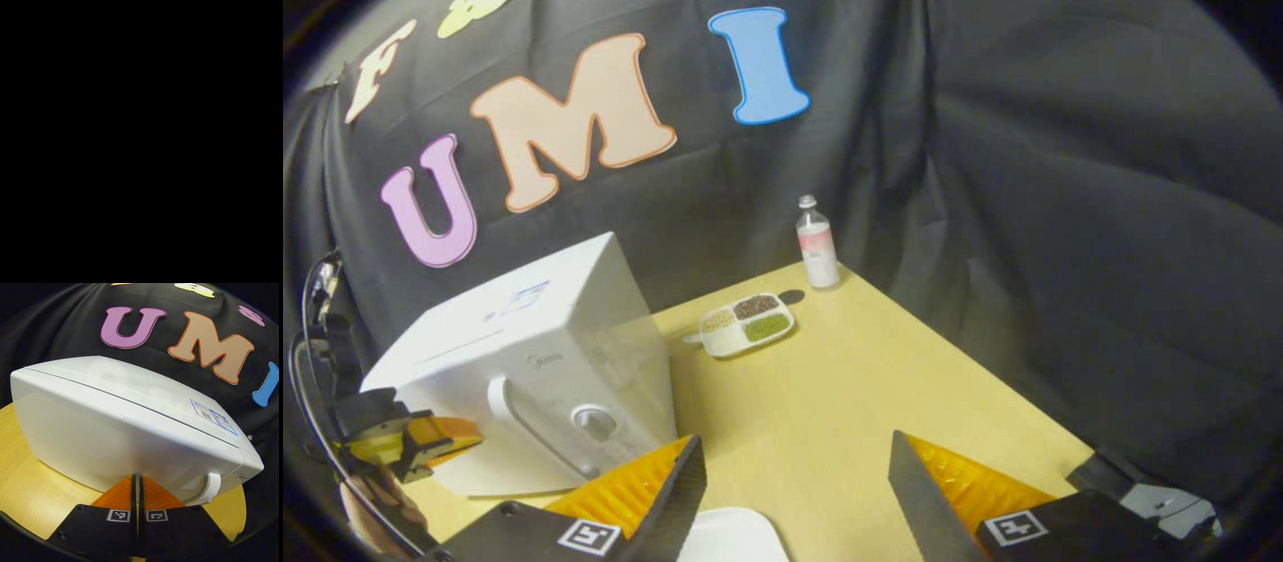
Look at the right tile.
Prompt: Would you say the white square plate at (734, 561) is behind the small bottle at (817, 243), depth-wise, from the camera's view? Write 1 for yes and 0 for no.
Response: 0

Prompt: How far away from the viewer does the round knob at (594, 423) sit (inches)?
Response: 11 inches.

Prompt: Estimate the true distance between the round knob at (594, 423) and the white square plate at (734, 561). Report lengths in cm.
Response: 20 centimeters.

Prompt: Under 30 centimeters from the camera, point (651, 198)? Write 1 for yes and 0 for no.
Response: 0

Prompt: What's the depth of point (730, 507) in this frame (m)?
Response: 0.30 meters.

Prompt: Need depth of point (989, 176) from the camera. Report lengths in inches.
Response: 25 inches.

